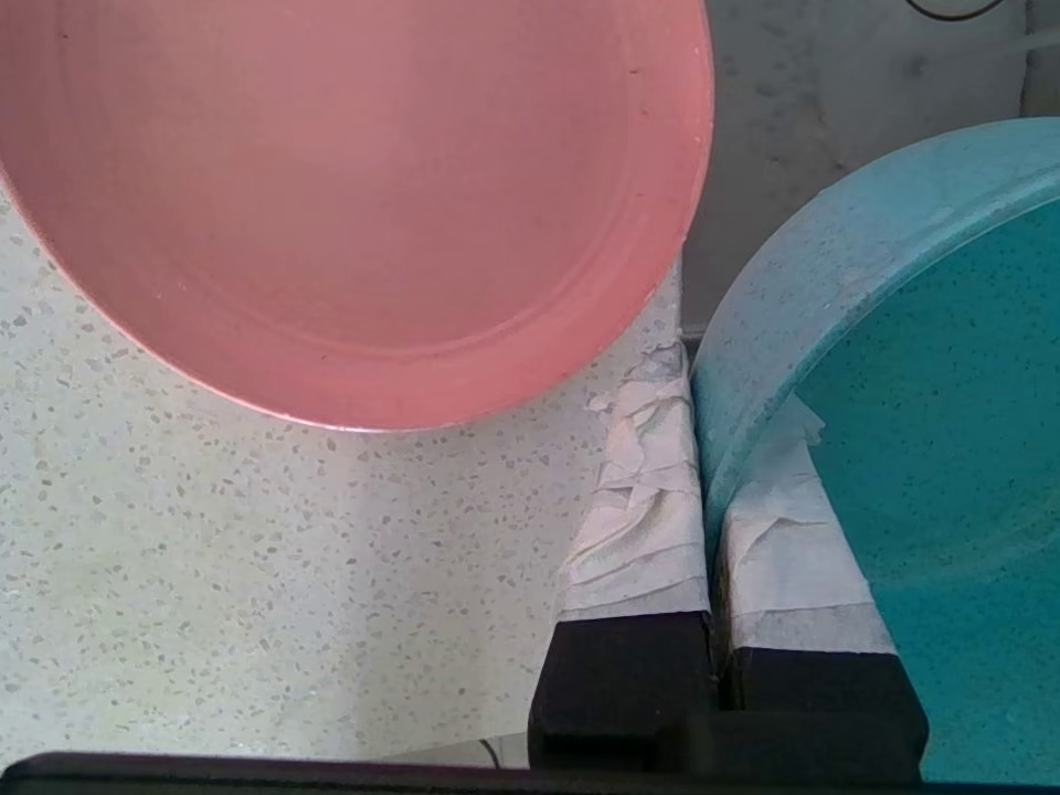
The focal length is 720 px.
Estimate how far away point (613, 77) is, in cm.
23.3
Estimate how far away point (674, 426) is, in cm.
10.7
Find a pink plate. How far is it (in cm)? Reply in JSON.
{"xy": [357, 191], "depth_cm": 23.2}
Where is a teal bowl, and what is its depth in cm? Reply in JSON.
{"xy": [1034, 305], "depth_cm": 15.0}
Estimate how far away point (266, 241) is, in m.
0.231
